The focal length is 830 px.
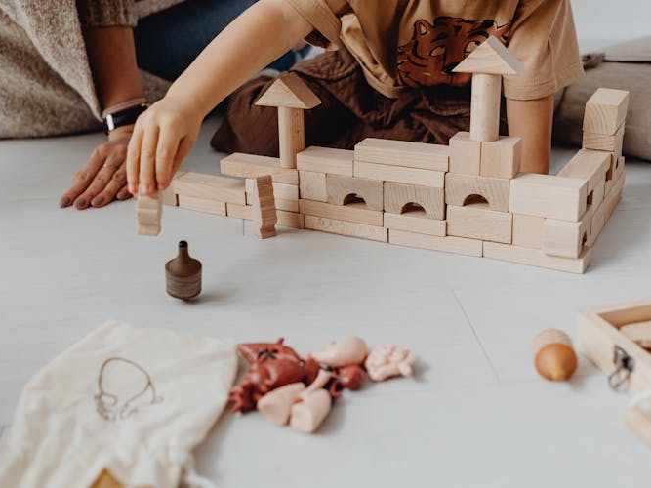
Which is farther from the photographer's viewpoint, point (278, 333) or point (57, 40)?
point (57, 40)

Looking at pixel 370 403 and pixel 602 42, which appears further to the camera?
pixel 602 42

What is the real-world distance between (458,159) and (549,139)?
0.20 meters

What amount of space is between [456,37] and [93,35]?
655 millimetres

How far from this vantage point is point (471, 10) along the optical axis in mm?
1084

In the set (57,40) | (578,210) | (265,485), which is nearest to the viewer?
(265,485)

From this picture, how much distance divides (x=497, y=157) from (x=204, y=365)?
44cm

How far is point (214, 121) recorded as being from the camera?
1.67 metres

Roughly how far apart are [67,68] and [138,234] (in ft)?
1.57

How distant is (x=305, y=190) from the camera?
1.13 metres

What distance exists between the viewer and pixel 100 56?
144 centimetres

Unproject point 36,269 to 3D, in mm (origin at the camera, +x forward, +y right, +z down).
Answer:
(1044, -367, 33)

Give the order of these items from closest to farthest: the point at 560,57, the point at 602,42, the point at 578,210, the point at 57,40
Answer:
the point at 578,210
the point at 560,57
the point at 57,40
the point at 602,42

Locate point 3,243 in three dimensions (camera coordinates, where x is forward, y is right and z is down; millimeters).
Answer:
(1128, -443, -1)

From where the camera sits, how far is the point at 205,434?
710 millimetres

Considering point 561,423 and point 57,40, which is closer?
point 561,423

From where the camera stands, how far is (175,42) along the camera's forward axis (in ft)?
5.48

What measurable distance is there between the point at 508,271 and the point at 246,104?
0.60 meters

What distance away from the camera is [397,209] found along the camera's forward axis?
3.53ft

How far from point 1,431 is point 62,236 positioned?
46cm

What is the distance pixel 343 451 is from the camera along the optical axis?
27.5 inches

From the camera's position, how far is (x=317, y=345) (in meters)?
0.86

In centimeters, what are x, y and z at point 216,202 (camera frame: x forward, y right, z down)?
(120, -16, -6)
